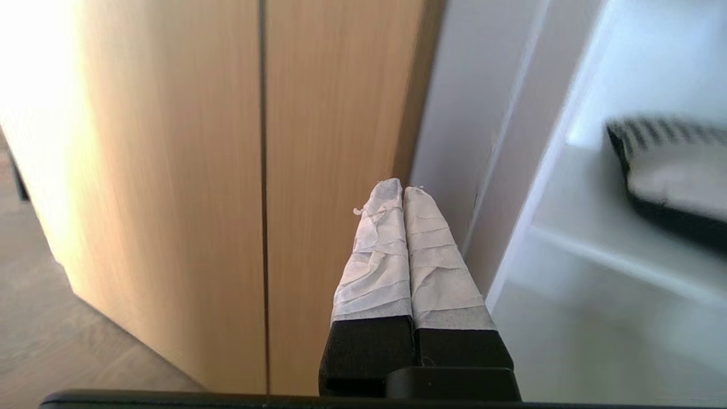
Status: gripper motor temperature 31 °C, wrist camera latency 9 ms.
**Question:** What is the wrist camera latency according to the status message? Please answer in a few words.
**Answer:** 9 ms

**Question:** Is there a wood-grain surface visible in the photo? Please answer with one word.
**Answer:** Yes

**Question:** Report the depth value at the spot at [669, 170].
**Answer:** The depth is 50.5 cm.

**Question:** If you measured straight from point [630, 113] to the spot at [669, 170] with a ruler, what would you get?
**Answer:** approx 27.7 cm

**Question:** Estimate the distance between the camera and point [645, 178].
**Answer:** 52.1 cm or so.

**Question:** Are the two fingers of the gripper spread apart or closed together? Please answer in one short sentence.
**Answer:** The gripper fingers are closed together.

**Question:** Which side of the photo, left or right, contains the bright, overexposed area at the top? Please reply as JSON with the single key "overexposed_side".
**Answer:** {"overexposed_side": "left"}

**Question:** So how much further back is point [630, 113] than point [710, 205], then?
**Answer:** Looks like 23.4 cm.

